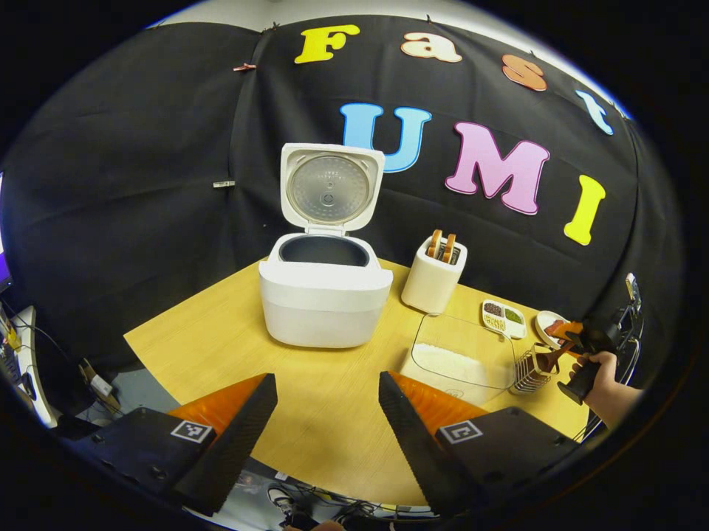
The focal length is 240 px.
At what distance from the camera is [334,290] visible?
13.45 inches

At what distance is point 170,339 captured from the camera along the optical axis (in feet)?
1.199

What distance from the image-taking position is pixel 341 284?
1.140ft

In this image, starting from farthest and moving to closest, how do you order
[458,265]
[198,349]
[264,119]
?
1. [264,119]
2. [458,265]
3. [198,349]

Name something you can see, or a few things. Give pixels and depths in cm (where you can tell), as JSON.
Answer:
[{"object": "holder", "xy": [530, 370]}, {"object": "white rice cooker", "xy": [323, 298], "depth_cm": 34.7}]

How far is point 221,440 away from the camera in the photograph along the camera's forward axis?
0.186ft

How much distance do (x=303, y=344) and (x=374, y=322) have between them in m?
0.136

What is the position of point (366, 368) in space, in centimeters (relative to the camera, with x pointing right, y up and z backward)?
(2.8, -22.4, -41.6)

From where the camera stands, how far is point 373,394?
360 millimetres

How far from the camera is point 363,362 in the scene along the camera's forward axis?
428mm

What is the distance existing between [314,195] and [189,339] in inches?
18.74

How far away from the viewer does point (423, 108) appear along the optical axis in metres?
0.618

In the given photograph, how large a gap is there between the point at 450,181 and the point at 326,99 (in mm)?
580

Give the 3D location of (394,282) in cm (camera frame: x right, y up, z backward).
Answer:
(12.5, -5.9, -73.7)

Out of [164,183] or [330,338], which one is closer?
[330,338]

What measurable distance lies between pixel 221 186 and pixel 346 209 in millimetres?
647

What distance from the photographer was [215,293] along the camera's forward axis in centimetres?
54.7

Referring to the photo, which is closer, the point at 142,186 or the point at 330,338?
the point at 330,338
